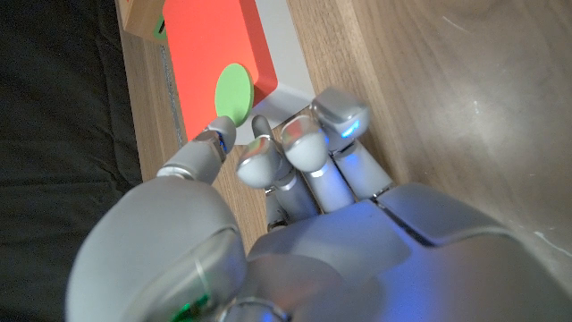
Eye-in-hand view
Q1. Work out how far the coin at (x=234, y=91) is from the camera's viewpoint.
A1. 14.4 cm.

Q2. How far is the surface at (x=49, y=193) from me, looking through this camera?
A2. 44.9 cm.

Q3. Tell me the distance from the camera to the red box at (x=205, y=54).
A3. 18.4 cm.

